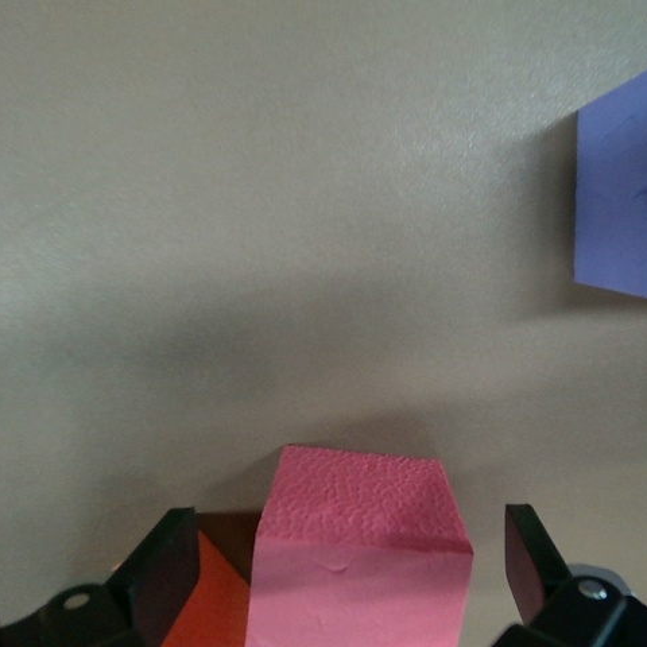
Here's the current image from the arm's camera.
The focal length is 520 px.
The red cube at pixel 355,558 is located three centimetres from the end effector's fingertips.
